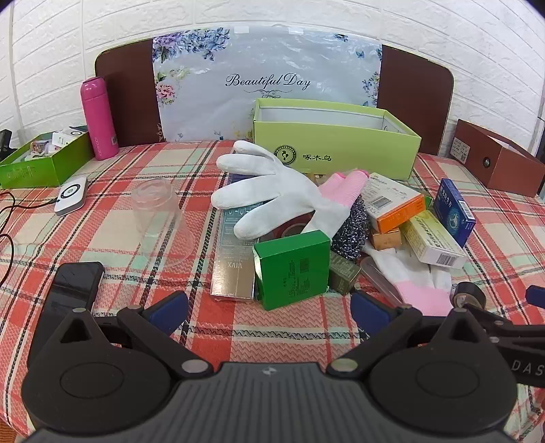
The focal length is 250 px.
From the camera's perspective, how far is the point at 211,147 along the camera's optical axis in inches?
19.21

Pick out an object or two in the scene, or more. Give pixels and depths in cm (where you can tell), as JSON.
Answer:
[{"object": "clear plastic cup", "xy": [160, 217]}, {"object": "open light-green box", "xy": [335, 149], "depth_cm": 37.4}, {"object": "green box", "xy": [293, 269], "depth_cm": 20.4}, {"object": "white glove", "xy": [272, 194], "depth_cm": 24.2}, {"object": "pink bottle", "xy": [99, 118], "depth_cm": 42.9}, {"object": "phone", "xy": [73, 286], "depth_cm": 21.2}]

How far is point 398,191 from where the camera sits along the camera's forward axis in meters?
0.289

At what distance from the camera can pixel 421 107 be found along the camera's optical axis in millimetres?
474

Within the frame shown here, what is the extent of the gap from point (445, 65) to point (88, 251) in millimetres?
812

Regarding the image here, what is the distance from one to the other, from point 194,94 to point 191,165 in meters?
0.183

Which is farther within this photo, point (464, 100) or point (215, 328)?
point (464, 100)

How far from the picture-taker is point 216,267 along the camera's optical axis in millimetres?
224

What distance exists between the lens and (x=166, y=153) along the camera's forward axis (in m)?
0.471

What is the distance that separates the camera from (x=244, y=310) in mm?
220

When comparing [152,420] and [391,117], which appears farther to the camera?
[391,117]

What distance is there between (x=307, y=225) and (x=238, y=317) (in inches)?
4.22

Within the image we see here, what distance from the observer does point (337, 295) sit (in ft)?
0.770

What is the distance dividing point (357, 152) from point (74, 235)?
1.472ft

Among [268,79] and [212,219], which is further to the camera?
[268,79]

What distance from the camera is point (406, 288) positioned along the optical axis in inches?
8.23

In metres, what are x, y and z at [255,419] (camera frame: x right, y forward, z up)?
(-0.003, 0.042, -0.039)

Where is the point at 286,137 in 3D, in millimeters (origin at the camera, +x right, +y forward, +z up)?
(27, 361, 139)
